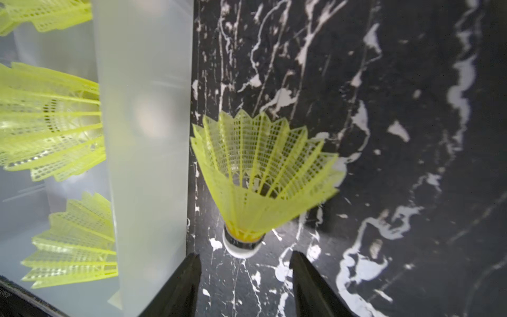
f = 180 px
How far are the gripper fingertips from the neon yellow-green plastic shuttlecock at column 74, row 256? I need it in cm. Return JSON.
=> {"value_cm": 11.0}
